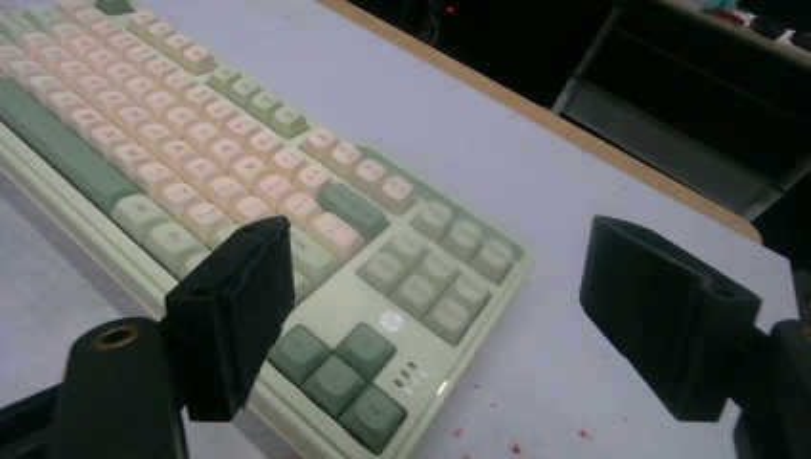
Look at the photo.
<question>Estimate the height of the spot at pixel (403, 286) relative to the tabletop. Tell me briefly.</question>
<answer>Its height is 3.2 cm.</answer>
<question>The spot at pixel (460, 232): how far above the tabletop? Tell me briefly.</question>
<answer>Its height is 3.9 cm.</answer>
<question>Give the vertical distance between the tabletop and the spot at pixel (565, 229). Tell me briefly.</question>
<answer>It's 0.0 cm up.</answer>
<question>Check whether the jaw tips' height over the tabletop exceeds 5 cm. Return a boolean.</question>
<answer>true</answer>
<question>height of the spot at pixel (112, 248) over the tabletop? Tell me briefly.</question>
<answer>It's 2.0 cm up.</answer>
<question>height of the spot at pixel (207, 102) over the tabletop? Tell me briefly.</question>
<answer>It's 3.4 cm up.</answer>
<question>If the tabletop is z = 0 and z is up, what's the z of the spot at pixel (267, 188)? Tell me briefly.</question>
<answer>Its height is 3.1 cm.</answer>
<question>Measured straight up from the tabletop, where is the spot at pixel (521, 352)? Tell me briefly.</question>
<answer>It's 0.0 cm up.</answer>
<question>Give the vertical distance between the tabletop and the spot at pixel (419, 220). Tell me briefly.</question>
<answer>Its height is 3.5 cm.</answer>
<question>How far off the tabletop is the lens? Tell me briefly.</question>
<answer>The camera is at 18.2 cm.</answer>
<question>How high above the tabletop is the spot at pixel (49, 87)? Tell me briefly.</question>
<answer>Its height is 3.0 cm.</answer>
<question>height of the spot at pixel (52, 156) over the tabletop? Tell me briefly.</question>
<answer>Its height is 2.4 cm.</answer>
